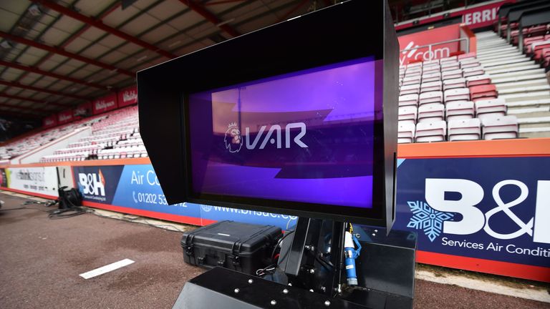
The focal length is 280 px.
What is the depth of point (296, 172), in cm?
85.3
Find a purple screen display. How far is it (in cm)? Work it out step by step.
Position in the image: (288, 137)
Edges: (191, 149), (373, 127)
Size in the image = sqrt((373 - 191)**2 + (149 - 127)**2) = 183 px
Real size ~ 55.5 cm
Distance = focal length * real size / size in the image = 280 * 55.5 / 183 = 84.9 cm
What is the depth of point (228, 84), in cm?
93.1
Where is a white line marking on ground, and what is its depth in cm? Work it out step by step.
Position in the image: (107, 268)
Edges: (80, 276), (133, 261)
Size in the image = sqrt((133 - 80)**2 + (276 - 261)**2) = 55 px
Real size ~ 31.0 cm
Distance = focal length * real size / size in the image = 280 * 31.0 / 55 = 157.8 cm
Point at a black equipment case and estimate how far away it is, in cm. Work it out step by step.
Position in the image: (231, 246)
Edges: (182, 247), (275, 244)
Size in the image = sqrt((275 - 182)**2 + (247 - 244)**2) = 93 px
Real size ~ 50.1 cm
Distance = focal length * real size / size in the image = 280 * 50.1 / 93 = 150.8 cm
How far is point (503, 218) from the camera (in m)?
1.32
